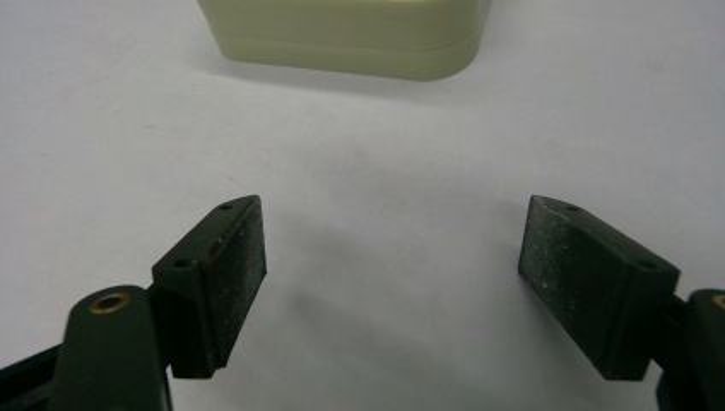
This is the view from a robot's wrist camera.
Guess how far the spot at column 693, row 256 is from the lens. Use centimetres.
about 9.9 centimeters
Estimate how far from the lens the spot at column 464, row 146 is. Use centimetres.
about 12.8 centimeters
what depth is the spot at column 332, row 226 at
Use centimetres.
about 12.1 centimeters
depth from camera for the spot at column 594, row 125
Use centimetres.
about 12.4 centimeters
